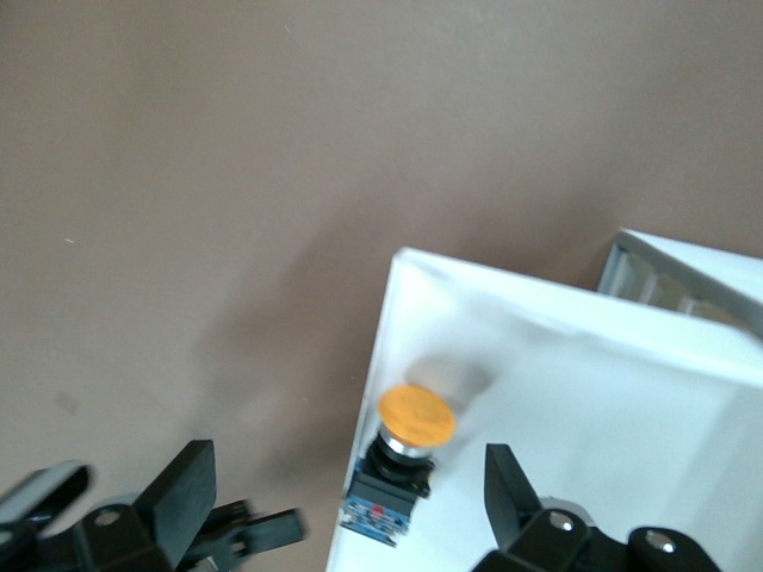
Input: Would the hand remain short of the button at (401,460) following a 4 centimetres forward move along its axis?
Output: yes
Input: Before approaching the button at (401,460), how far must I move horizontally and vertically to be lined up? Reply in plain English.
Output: About 2.0 centimetres to the right and 3.9 centimetres down.
